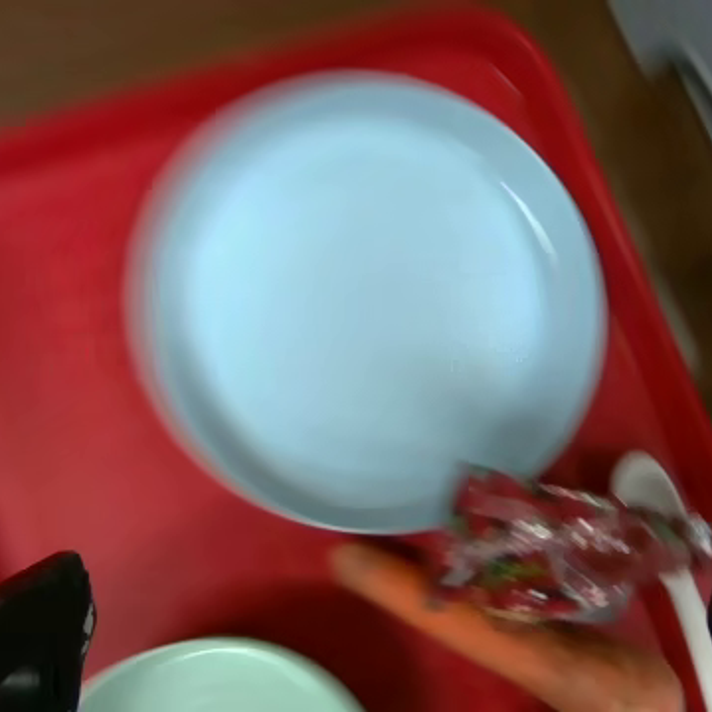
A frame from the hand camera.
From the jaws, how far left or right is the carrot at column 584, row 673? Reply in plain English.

The side-to-side move that centers the gripper on the carrot at column 584, row 673 is 2.7 in right.

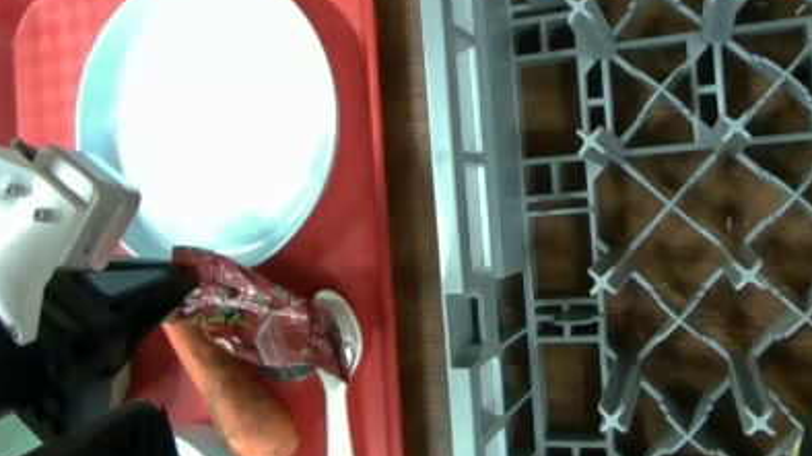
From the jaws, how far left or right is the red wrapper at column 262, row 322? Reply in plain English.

The side-to-side move that centers the gripper on the red wrapper at column 262, row 322 is 4.6 in left.

